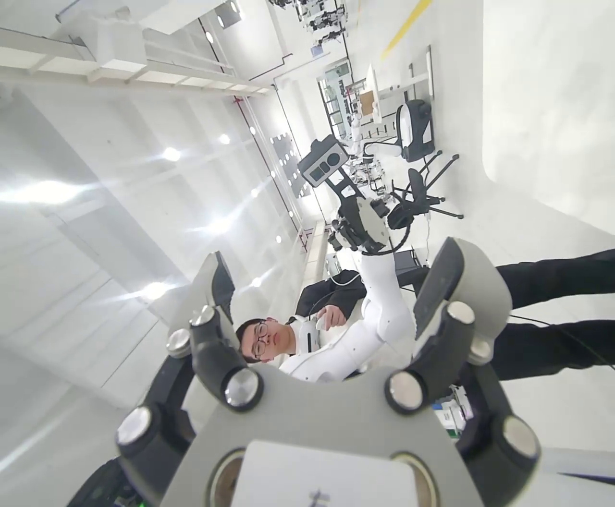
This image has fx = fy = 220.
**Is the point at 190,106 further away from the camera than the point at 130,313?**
yes

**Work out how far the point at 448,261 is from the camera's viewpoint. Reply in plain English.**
Measured from the camera, the point at 448,261 is 0.09 meters away.

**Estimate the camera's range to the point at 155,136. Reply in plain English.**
The z-distance from the camera to the point at 155,136 is 4.13 meters.

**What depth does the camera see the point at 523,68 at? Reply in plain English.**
Seen from the camera, the point at 523,68 lies at a depth of 0.33 meters.

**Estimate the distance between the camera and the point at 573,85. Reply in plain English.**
The point at 573,85 lies at roughly 0.26 meters from the camera.

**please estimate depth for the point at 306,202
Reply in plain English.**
Along the camera's viewing axis, the point at 306,202 is 7.39 meters out.

